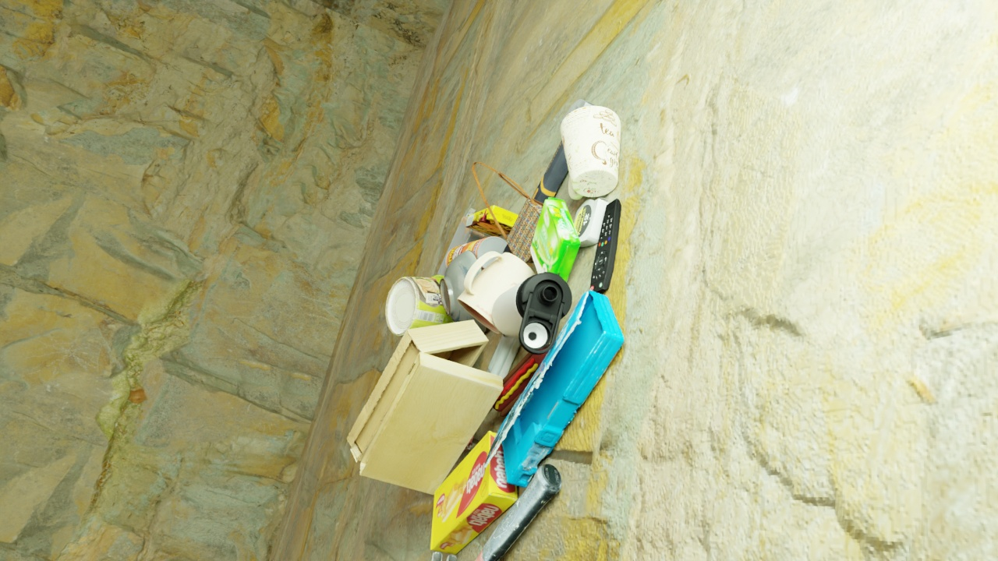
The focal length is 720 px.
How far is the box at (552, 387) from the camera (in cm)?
84.5
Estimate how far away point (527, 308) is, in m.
0.88
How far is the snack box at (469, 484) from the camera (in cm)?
97.9
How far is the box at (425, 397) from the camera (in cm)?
103.0
